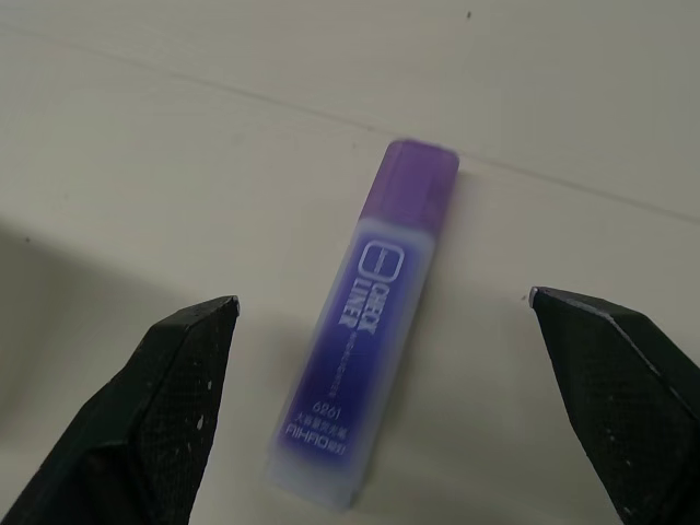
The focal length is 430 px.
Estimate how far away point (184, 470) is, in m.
0.070
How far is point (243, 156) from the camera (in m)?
0.178
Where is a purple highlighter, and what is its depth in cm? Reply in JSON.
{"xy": [352, 372], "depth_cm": 11.6}
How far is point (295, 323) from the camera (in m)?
0.137
